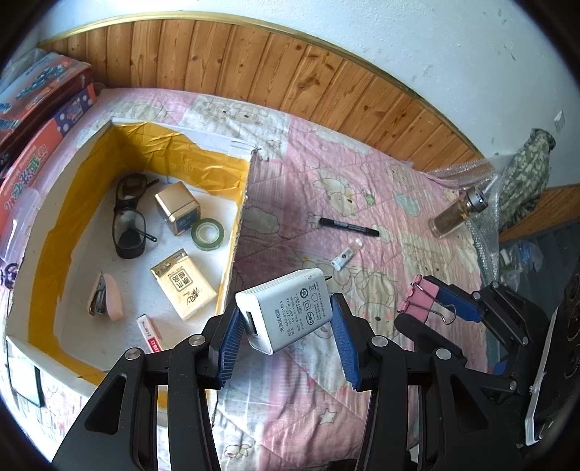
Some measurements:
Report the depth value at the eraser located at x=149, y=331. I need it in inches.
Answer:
7.6 in
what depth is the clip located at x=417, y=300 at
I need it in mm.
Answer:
130 mm
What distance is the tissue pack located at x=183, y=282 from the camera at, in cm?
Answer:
24.2 cm
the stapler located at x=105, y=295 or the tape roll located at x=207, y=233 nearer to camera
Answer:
The stapler
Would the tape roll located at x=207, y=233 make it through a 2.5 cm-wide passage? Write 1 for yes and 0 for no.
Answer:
0
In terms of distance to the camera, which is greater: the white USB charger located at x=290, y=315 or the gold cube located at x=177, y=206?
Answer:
The gold cube
